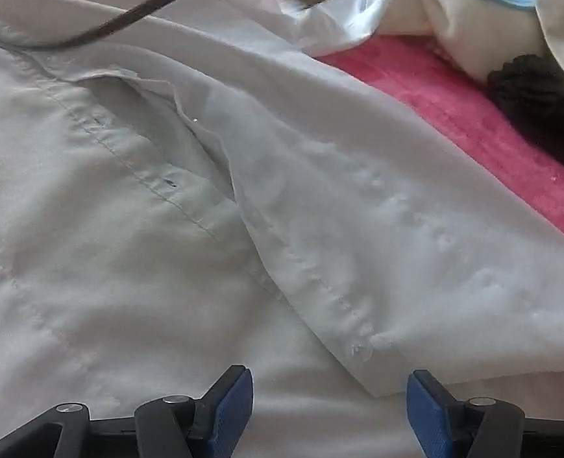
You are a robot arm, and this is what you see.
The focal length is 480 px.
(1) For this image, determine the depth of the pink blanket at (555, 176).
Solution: about 41.6 centimeters
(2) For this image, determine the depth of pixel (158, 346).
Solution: about 17.8 centimeters
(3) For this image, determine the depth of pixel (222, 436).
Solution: about 10.1 centimeters
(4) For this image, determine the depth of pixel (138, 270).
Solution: about 19.8 centimeters
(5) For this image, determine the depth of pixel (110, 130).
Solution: about 24.8 centimeters
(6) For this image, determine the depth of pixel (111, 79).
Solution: about 27.9 centimeters
